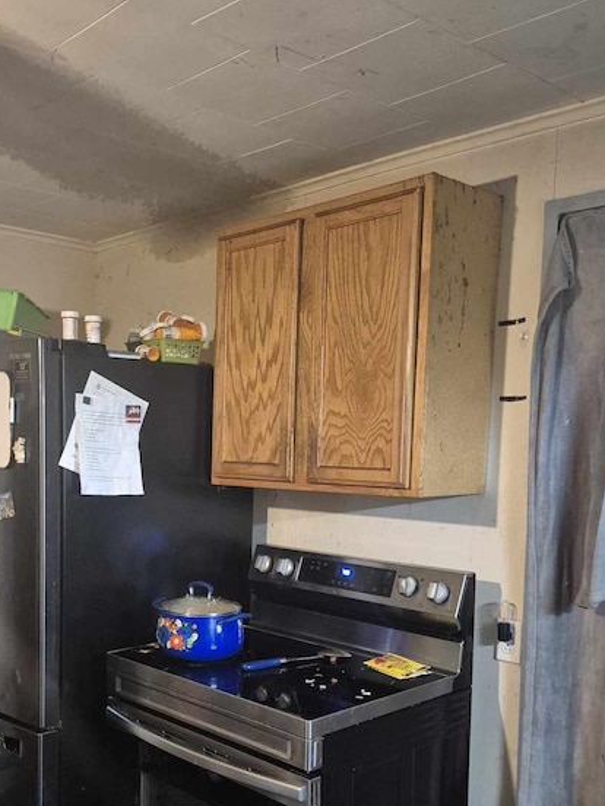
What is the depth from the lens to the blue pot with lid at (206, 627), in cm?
239.8
